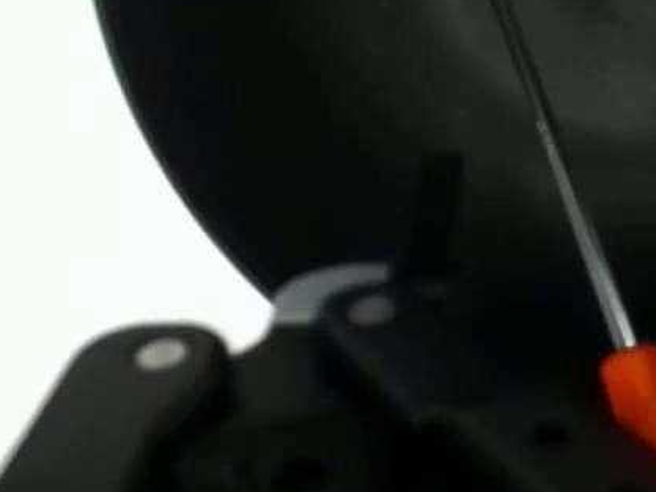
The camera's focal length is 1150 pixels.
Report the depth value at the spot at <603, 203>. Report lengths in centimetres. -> 25.5 cm or so.
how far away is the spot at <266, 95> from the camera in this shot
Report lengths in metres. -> Somewhere near 0.258 m.
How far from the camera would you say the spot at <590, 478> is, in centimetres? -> Roughly 8.4 cm from the viewpoint.
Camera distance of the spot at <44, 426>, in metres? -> Close to 0.106 m.
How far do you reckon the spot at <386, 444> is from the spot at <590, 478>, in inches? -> About 1.1 in, straight-line.
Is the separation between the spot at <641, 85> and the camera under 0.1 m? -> nope
